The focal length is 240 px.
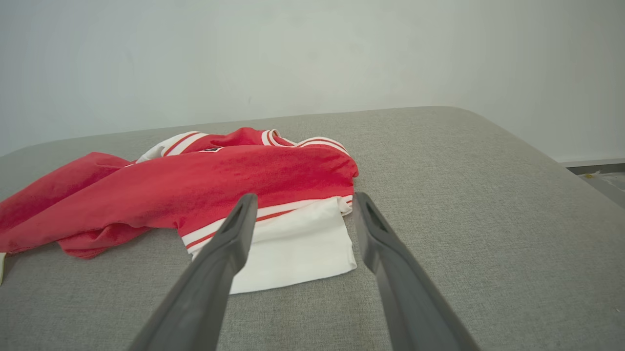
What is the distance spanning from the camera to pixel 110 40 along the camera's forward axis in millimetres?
538

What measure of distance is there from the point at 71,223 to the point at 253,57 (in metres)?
0.523

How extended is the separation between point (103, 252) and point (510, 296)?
14.30 inches

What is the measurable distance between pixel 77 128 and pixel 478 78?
112.7cm

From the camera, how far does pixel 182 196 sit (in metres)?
0.215

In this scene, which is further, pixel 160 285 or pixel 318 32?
pixel 318 32

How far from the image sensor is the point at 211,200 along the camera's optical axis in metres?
0.220

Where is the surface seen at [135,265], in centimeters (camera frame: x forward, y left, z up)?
(21.6, 16.5, -6.6)

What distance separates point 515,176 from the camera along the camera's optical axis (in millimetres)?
280

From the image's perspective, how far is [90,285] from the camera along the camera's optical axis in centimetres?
20.4

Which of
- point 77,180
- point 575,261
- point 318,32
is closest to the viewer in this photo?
point 575,261

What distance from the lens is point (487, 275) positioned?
19.1 cm

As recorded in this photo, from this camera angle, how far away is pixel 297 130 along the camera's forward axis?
16.03 inches

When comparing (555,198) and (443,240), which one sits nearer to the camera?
(443,240)

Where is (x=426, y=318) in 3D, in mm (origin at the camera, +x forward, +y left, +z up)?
(59, -29, -32)

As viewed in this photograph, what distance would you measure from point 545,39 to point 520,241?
69.9 cm

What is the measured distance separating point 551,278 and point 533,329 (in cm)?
5.1

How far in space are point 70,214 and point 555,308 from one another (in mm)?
415

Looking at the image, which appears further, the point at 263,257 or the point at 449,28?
the point at 449,28

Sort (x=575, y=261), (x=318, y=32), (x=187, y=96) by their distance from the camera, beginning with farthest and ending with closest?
(x=187, y=96) > (x=318, y=32) > (x=575, y=261)

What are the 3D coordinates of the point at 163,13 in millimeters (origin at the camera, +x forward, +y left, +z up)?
(517, 338, 409)

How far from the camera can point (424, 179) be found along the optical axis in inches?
10.98

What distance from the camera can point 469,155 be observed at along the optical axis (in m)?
0.318
